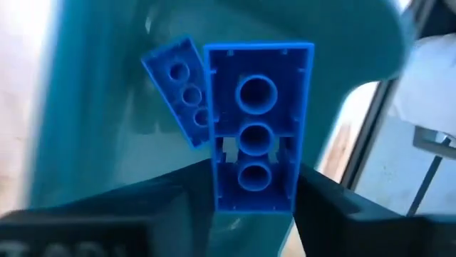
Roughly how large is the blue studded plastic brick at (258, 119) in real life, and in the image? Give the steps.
Real span ≈ 6.3 cm
Opposite edges: (258, 43), (258, 211)
Span in the image = 211 − 43 = 168 px
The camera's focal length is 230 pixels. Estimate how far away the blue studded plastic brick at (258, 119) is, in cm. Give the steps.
Depth = focal length × real span ÷ span in the image = 230 × 6.3 ÷ 168 = 8.6 cm
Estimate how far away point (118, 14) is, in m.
0.14
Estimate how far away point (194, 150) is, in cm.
17.9
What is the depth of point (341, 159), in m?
0.22
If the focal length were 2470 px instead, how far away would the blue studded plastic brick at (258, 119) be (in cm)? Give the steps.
Depth = focal length × real span ÷ span in the image = 2470 × 6.3 ÷ 168 = 92.6 cm
